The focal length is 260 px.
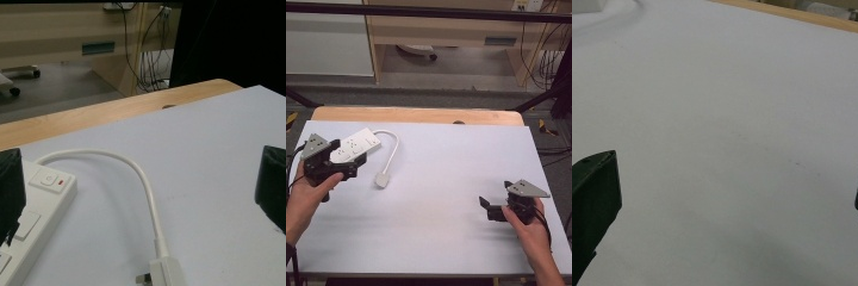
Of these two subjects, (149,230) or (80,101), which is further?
(80,101)

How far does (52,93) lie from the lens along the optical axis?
5.779 feet

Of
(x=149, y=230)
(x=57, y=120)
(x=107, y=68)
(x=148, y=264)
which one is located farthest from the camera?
(x=107, y=68)

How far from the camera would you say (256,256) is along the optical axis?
26.7cm

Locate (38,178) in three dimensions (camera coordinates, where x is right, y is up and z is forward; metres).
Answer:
(-0.112, -0.038, 0.267)

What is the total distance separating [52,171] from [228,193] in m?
0.215

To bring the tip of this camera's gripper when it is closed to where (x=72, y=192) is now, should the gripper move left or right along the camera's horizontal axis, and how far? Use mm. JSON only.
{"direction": "left", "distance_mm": 73}

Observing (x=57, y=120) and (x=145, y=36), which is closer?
(x=57, y=120)

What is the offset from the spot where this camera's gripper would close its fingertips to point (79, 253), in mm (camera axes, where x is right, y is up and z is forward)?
(-56, -96, 123)

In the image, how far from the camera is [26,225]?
219 mm

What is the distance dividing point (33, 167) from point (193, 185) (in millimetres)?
196

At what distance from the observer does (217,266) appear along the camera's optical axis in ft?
0.826

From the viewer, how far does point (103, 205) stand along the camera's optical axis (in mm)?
286

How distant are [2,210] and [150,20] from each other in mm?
1704

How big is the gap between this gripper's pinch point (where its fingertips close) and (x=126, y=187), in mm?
206

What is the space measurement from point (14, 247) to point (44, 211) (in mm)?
42

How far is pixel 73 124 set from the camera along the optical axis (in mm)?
440

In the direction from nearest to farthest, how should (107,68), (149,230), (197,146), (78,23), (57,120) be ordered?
(149,230) → (197,146) → (57,120) → (78,23) → (107,68)

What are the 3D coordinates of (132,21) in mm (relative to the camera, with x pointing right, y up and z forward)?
(-64, 716, 1531)

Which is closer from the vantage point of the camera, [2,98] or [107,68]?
[2,98]

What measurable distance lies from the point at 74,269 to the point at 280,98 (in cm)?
55.7

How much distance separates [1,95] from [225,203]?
173.7 centimetres

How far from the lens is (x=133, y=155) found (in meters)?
0.365

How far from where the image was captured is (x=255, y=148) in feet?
1.394

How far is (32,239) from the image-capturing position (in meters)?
0.213

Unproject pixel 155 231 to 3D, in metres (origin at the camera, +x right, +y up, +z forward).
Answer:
(0.010, -0.078, 0.230)

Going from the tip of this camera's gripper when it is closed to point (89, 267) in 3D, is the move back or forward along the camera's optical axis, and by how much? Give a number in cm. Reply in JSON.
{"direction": "forward", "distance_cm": 11.4}
